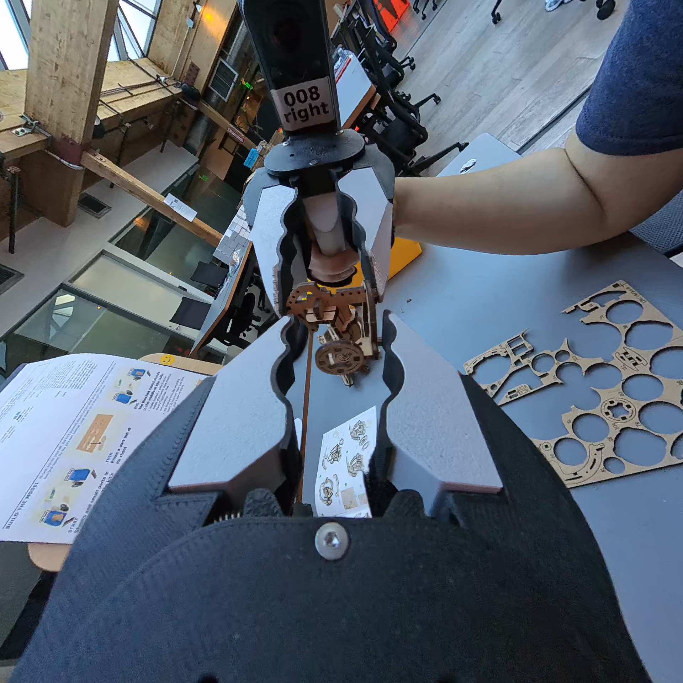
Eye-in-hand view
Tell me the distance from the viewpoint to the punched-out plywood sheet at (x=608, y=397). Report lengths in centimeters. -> 25.8cm
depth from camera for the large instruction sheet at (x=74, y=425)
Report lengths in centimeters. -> 44.2cm
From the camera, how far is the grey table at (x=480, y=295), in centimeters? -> 42.0cm
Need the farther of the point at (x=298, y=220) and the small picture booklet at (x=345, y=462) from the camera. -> The small picture booklet at (x=345, y=462)
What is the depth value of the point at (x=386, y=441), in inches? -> 2.9in
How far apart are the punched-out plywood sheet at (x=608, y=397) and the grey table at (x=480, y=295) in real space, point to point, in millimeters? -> 203mm
